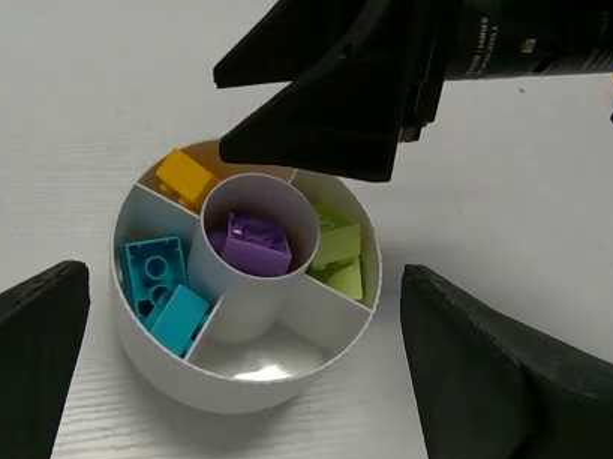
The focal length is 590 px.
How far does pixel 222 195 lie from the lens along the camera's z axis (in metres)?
0.310

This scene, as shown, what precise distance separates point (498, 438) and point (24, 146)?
1.350 feet

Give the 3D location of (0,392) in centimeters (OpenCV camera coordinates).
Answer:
(-5.3, 2.8, 9.9)

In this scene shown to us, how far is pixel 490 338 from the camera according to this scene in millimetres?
97

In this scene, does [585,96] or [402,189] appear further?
[585,96]

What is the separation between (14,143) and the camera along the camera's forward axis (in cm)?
41.3

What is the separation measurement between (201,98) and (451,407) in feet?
1.362

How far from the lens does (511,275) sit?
1.582 ft

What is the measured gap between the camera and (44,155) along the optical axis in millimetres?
415

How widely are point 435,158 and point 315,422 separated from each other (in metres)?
0.259

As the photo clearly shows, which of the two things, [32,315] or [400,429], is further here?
[400,429]

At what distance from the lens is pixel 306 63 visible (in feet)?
1.059

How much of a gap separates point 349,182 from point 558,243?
0.186 m

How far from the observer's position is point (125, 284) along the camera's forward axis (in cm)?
32.1

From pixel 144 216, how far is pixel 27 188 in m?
0.126

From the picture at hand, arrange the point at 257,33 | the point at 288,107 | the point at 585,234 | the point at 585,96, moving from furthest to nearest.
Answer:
the point at 585,96, the point at 585,234, the point at 257,33, the point at 288,107

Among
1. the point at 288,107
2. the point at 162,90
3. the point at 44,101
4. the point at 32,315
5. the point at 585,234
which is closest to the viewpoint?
the point at 32,315

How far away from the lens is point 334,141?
0.881ft

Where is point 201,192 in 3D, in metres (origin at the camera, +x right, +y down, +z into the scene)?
(-0.059, -0.021, 0.327)

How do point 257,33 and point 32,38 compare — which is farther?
point 32,38

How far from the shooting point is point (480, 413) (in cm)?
9.7

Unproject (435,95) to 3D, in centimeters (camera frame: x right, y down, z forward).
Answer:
(5.8, -6.1, 26.9)

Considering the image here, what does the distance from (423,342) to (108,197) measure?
1.093ft
